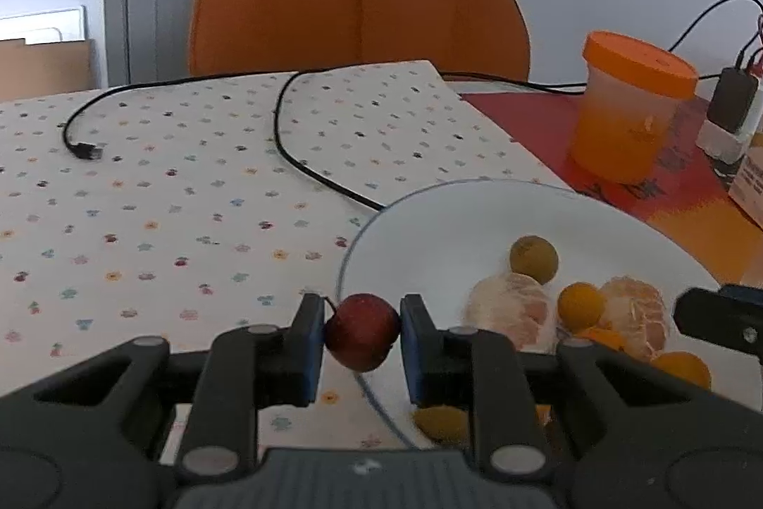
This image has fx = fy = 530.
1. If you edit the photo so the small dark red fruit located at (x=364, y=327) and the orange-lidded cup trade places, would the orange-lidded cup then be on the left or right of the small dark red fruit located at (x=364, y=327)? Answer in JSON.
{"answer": "left"}
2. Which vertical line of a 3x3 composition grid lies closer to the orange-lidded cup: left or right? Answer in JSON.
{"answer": "right"}
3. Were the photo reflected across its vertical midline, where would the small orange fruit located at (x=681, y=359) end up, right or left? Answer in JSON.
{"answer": "left"}
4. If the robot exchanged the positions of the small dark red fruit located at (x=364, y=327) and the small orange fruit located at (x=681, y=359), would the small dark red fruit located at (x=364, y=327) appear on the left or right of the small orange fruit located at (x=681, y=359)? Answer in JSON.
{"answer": "right"}
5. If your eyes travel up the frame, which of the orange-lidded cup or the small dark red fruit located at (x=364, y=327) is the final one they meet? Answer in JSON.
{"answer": "the orange-lidded cup"}
